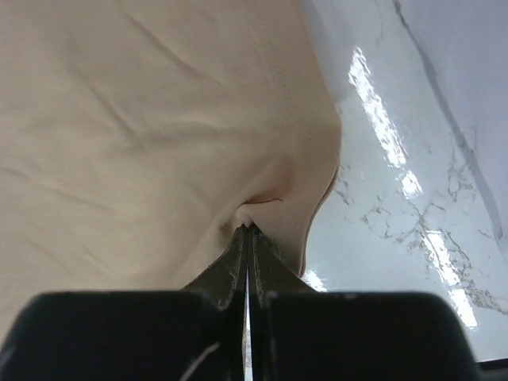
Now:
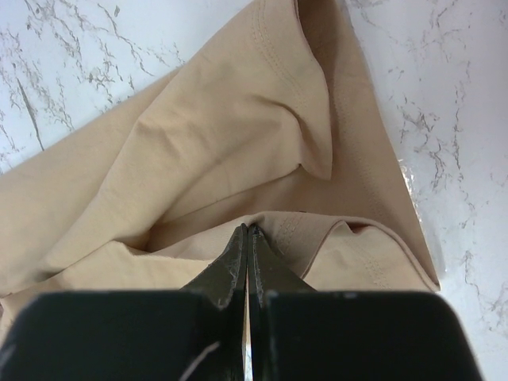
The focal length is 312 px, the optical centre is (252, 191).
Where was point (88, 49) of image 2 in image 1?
out of view
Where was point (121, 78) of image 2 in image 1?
out of view
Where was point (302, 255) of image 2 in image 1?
moved
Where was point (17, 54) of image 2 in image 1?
out of view
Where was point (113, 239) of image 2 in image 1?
out of view
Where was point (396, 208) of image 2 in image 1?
out of view
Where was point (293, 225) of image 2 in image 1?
moved
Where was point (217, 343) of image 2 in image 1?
on the gripper
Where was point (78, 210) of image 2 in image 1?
out of view
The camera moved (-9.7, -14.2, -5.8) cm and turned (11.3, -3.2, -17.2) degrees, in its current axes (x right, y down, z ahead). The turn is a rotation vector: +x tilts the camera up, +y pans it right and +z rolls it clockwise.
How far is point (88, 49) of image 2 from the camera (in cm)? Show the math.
Same point in image 1: out of view, so can't triangulate
Depth ≈ 24.3 cm
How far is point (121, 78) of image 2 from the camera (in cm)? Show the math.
Same point in image 1: out of view, so can't triangulate
Depth ≈ 23.9 cm
